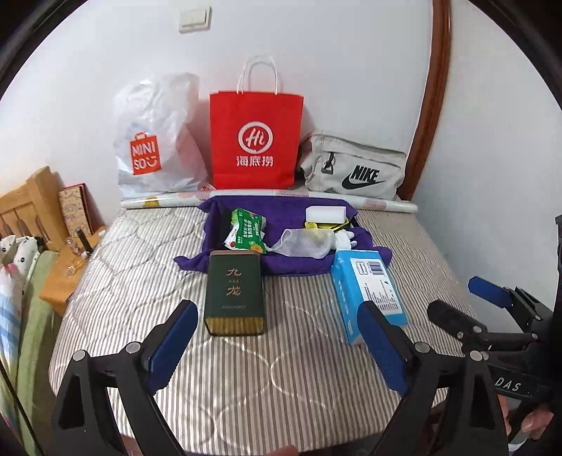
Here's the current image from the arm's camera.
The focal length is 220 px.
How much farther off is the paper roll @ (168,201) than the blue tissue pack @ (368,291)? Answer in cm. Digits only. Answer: 18.7
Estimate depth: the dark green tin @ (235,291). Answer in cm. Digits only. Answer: 27.9
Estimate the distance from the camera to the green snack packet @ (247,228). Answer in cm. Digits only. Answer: 41.0
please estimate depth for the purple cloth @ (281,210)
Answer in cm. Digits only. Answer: 51.9
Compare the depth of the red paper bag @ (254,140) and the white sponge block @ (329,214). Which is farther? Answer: red paper bag
